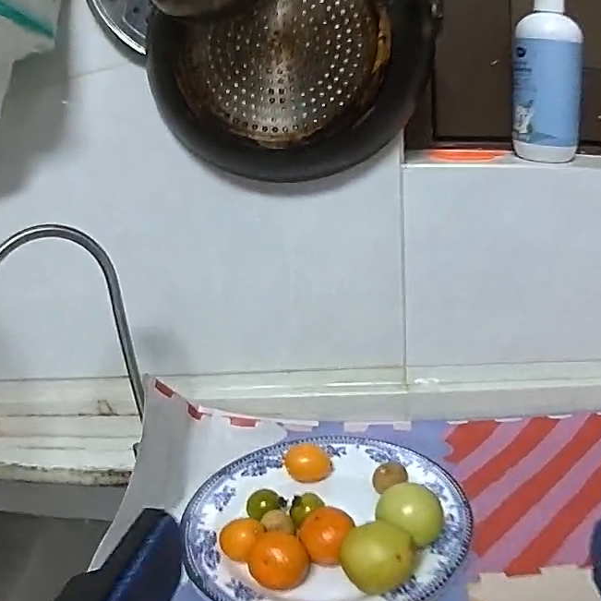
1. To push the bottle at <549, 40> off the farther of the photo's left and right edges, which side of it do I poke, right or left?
Right
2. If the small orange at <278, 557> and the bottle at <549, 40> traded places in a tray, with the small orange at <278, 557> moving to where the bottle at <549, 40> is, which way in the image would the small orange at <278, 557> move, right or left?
Right
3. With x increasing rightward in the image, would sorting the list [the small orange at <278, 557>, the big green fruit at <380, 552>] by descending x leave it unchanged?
No
